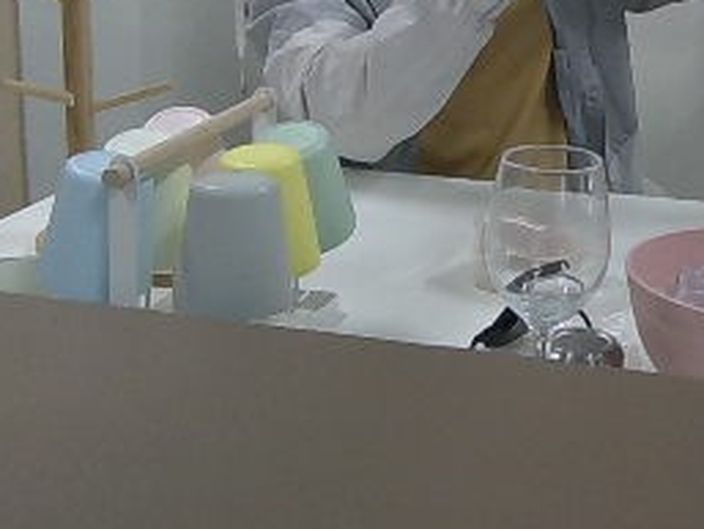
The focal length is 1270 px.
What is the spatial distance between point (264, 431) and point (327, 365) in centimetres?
7.8

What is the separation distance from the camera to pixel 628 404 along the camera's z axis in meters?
0.65

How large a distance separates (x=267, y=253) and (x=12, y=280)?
0.746ft

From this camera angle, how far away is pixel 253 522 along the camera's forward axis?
1.810ft

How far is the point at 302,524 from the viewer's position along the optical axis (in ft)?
1.81

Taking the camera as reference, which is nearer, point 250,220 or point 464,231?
point 250,220

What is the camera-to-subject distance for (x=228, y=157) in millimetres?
884

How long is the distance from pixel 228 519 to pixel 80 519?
0.197ft

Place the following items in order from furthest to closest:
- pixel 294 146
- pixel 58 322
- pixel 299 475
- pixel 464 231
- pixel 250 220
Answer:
1. pixel 464 231
2. pixel 294 146
3. pixel 250 220
4. pixel 58 322
5. pixel 299 475

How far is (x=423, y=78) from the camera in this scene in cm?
127.6

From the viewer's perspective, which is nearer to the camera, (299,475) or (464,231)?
(299,475)

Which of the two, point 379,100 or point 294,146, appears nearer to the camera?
point 294,146

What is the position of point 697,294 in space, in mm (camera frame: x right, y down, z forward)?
(242, 23, 883)

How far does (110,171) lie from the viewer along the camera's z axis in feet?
2.62

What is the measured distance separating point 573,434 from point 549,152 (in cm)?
21.7

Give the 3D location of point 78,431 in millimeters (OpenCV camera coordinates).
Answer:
(-126, 77, 632)

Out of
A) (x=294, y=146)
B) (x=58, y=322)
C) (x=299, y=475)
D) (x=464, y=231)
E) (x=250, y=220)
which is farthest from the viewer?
(x=464, y=231)

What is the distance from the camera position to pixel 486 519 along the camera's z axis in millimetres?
548

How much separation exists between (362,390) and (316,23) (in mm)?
802

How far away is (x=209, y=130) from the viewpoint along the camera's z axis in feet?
2.97

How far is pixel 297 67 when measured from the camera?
134.9cm

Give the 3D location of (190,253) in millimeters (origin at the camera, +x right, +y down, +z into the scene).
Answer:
(-100, -8, 821)

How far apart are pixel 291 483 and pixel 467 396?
11.9 cm
